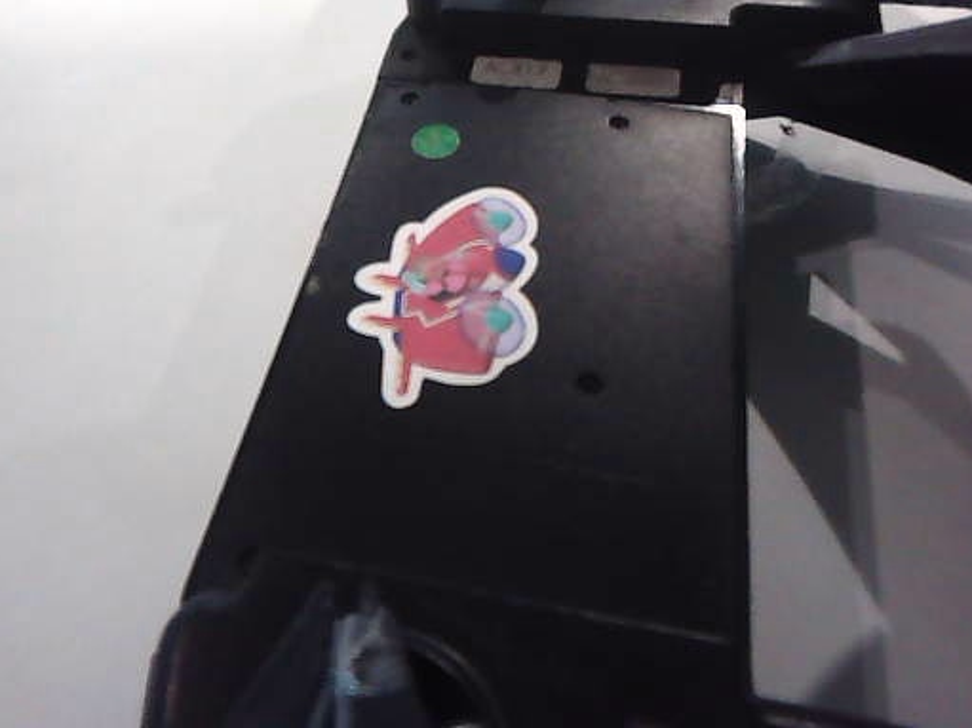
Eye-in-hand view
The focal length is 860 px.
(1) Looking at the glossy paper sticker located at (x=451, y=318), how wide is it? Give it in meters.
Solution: Approximately 0.034 m.
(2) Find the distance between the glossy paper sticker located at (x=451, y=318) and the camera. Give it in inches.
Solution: Roughly 6.1 in.
